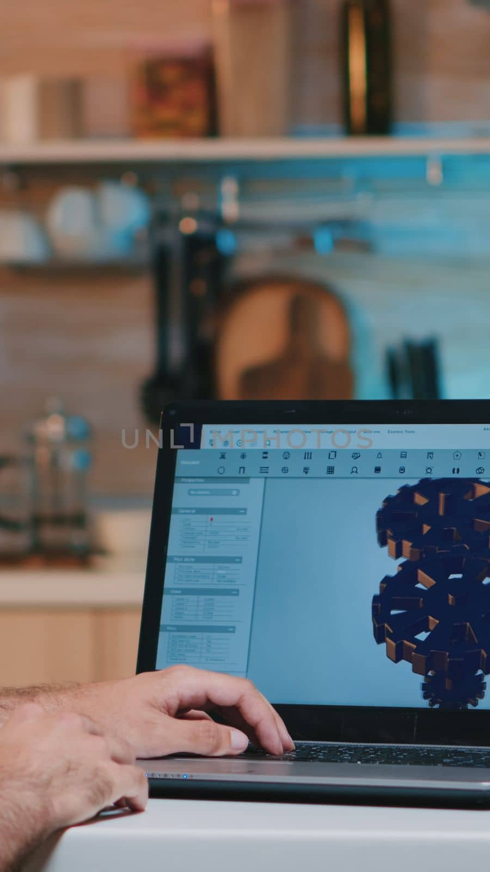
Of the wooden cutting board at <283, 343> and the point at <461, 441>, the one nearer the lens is the point at <461, 441>.
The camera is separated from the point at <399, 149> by 2.4 metres.
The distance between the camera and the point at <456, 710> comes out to 1.3 metres.
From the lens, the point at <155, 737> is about 1.2 metres away.
